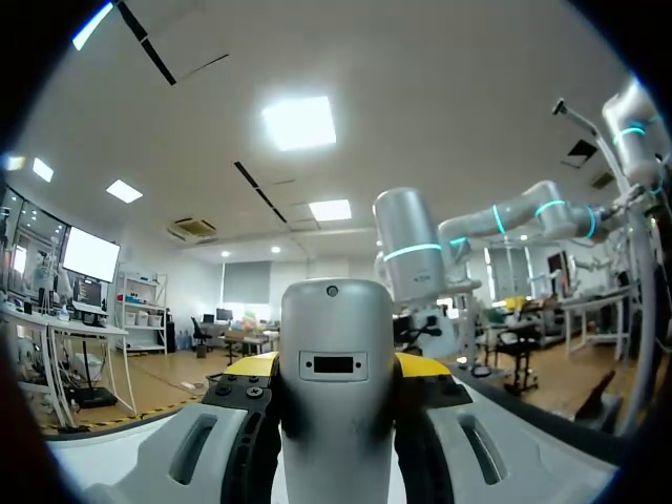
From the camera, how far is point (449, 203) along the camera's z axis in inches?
129.03

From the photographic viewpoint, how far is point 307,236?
433.2 centimetres

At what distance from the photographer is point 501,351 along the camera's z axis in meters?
1.957

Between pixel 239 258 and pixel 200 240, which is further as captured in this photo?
pixel 239 258

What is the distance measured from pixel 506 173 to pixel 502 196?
69.6 centimetres

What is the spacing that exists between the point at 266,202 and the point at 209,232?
5.915 ft

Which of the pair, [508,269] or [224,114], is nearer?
[224,114]

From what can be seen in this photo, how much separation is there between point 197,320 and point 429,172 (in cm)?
579.6

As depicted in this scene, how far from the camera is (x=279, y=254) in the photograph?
16.726 feet

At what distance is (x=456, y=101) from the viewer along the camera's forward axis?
4.754ft

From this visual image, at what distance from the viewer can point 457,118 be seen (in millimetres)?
1646

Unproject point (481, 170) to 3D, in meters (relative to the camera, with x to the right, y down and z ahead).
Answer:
(1.882, -1.199, 2.390)

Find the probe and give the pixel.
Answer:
(336,316)

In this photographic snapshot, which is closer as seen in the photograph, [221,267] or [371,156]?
[371,156]

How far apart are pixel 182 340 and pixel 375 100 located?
5.725 meters

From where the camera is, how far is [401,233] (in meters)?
0.336

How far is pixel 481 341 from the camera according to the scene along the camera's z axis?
92.04 inches

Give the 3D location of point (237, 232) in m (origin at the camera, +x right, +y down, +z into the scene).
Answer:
(-2.085, -0.546, 4.123)
